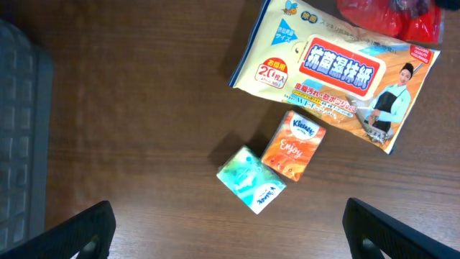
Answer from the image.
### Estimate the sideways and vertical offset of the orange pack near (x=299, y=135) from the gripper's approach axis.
8.5 centimetres to the right / 6.0 centimetres down.

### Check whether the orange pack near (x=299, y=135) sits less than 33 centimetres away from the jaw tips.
Yes.

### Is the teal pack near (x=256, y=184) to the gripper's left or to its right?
Right.

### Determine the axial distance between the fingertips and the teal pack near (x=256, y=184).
16.2 centimetres.

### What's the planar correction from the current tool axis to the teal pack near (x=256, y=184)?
3.2 centimetres to the right / 11.8 centimetres down.

